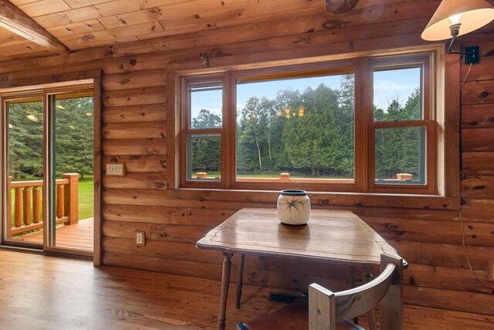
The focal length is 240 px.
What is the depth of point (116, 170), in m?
2.443
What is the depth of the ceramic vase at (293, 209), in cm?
140.9
